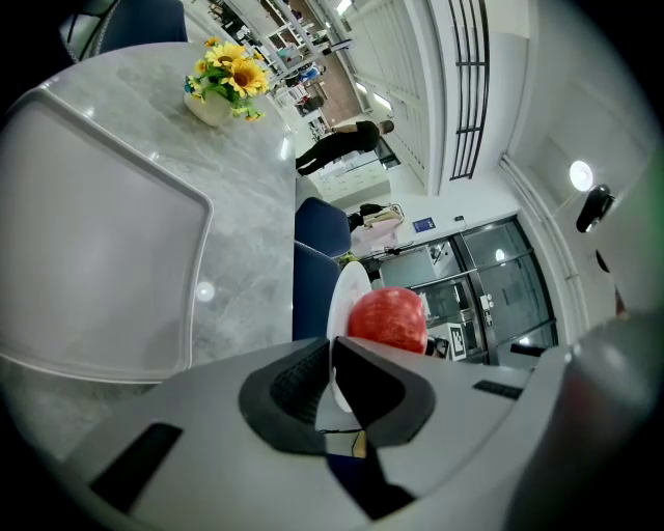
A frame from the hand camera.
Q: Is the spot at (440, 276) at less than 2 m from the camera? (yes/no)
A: no
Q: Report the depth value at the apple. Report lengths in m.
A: Approximately 0.11 m.
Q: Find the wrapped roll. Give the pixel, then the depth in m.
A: I can't find the wrapped roll in this picture.
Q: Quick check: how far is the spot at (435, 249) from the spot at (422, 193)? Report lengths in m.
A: It's about 1.39 m.
